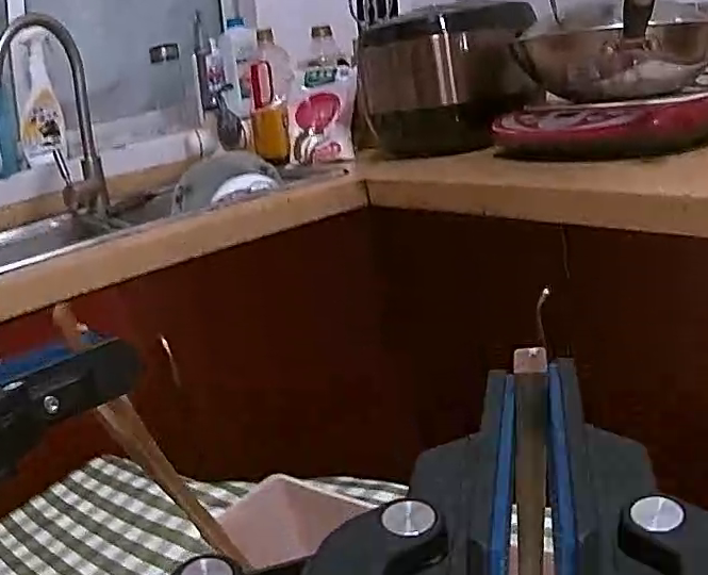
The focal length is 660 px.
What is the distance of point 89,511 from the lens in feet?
1.878

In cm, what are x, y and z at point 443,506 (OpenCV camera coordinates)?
(1.1, 3.0, 8.6)

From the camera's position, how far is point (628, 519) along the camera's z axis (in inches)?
2.85

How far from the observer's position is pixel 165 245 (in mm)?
792

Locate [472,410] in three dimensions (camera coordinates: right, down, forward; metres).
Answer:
(0.162, 0.175, 0.908)

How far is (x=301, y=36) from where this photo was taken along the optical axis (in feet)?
4.205

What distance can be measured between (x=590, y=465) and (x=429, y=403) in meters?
0.930

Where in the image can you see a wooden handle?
[163,467]

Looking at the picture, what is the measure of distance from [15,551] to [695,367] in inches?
26.60

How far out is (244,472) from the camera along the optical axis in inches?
35.21

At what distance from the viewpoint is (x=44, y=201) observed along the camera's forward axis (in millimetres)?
1212

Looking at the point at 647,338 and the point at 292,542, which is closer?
the point at 292,542

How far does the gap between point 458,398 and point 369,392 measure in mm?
145

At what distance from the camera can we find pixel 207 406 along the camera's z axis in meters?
0.857

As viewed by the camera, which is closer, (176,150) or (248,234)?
(248,234)

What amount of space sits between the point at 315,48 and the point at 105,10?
57.3 centimetres

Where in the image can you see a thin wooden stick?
(528, 531)

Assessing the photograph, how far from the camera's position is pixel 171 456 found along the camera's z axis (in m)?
0.831

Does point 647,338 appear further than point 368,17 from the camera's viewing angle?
No
